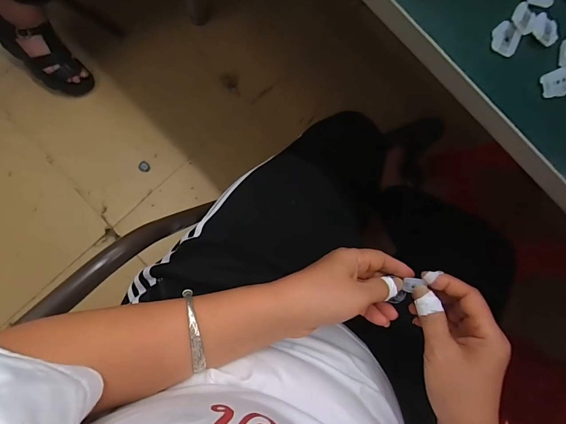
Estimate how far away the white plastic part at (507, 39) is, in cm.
22.2
